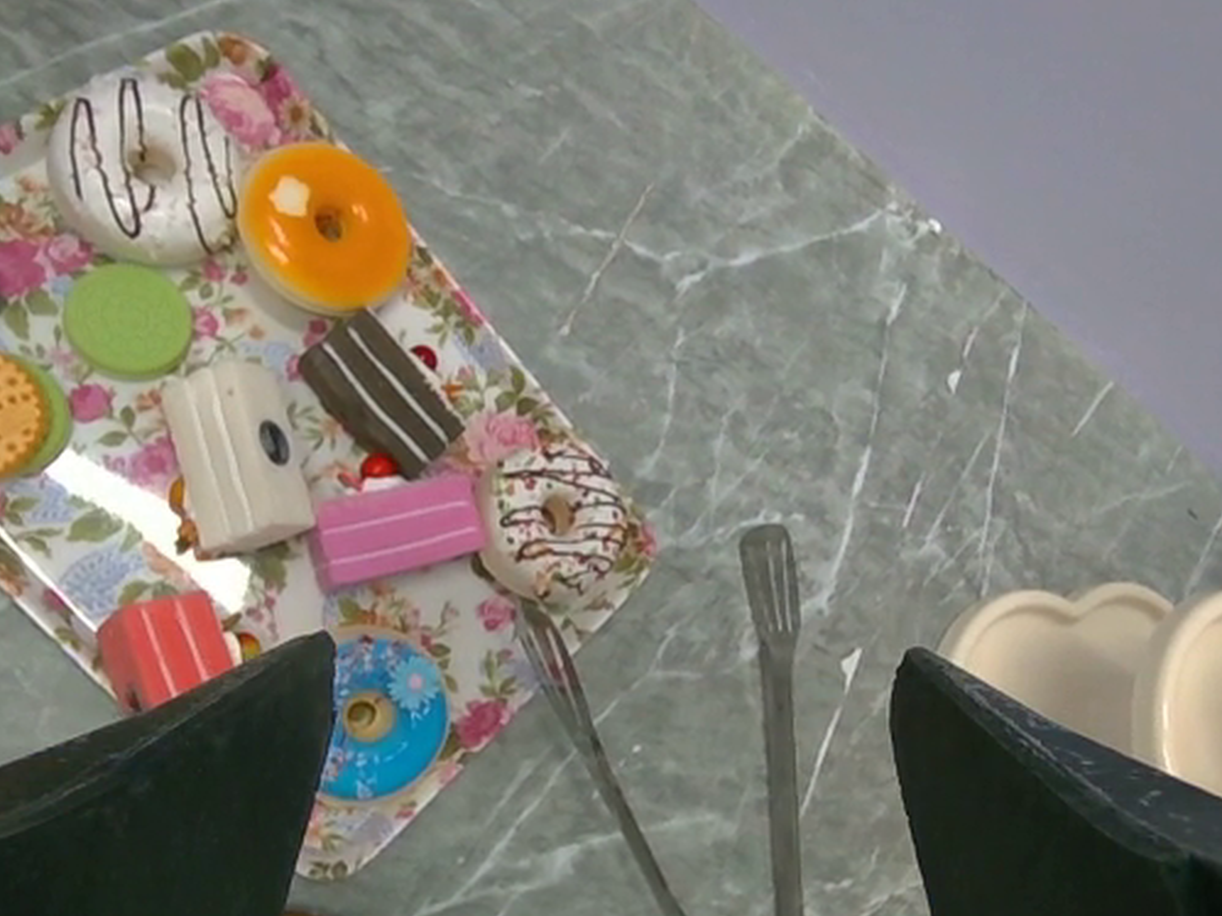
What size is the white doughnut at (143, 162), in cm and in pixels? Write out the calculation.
True size: about 7.0 cm
Edges: (137, 260), (148, 77)
Size in pixels = sqrt((148 - 137)^2 + (260 - 77)^2) = 183 px
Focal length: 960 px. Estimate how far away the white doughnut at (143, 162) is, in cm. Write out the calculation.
Distance = focal length * true size / size in pixels = 960 * 7.0 / 183 = 36.7 cm
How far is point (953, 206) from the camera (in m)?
0.60
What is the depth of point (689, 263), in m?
0.51
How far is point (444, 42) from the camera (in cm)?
45.6
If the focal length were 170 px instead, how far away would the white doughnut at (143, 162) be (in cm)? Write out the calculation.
Distance = focal length * true size / size in pixels = 170 * 7.0 / 183 = 6.5 cm
